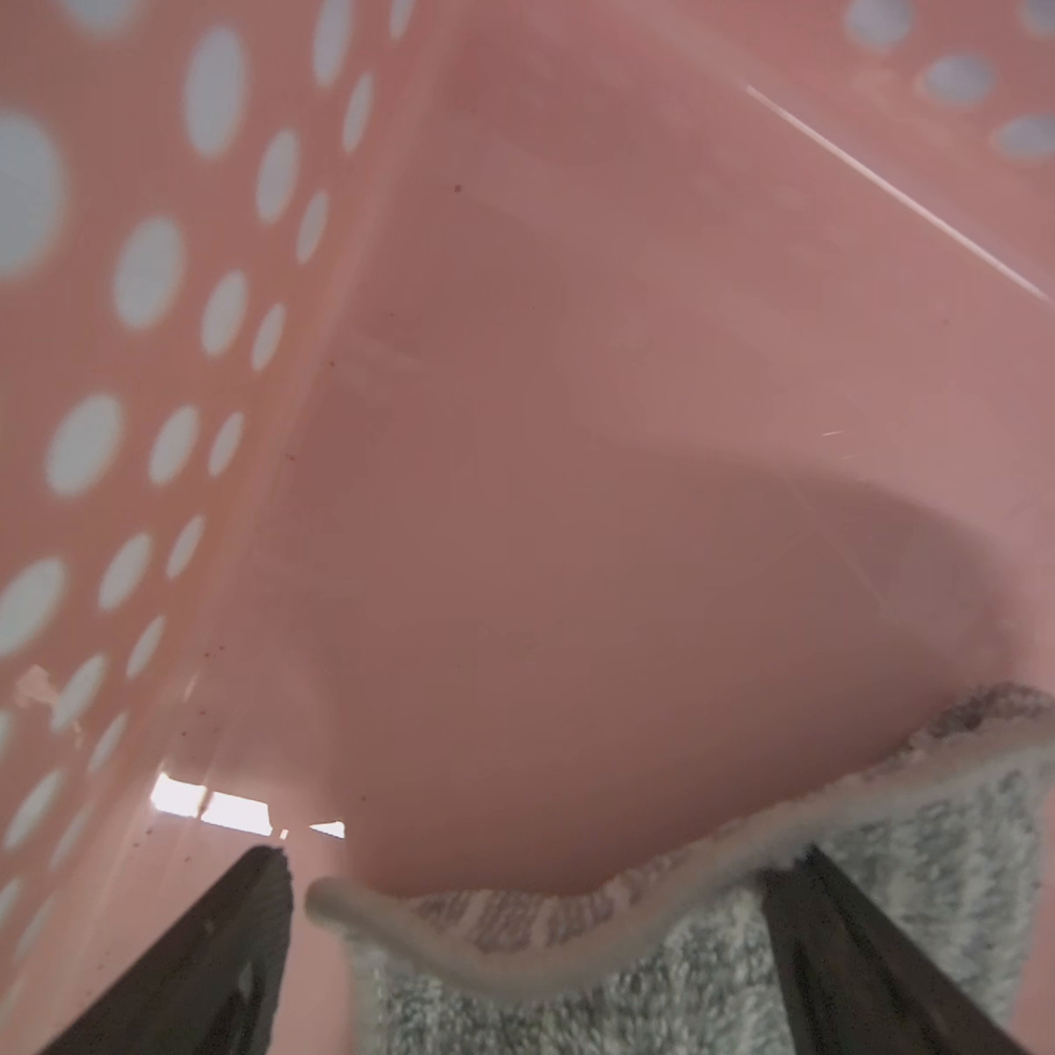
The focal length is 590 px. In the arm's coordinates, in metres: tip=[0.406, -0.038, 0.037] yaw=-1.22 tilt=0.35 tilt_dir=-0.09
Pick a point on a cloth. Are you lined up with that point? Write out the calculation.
Cloth: pixel (639, 964)
Spot straight below the gripper: (480, 784)
Gap right in the picture ~ 0.022 m
Gap up in the picture ~ -0.015 m
Picture right, in the arm's axes = (cos(yaw), sin(yaw)) = (cos(-1.22), sin(-1.22)) = (0.344, -0.939)
Picture up, in the arm's axes = (-sin(yaw), cos(yaw)) = (0.939, 0.344)
Move = gap right * picture right + gap up * picture up = 0.022 * (0.344, -0.939) + (-0.015) * (0.939, 0.344) = (-0.007, -0.026) m
New position = tip + move = (0.406, -0.038) + (-0.007, -0.026) = (0.399, -0.064) m
Distance to move = sqrt((-0.007)**2 + (-0.026)**2) = 0.027 m
Lined up (within 0.02 m)? 0.027 >= 0.02, so no
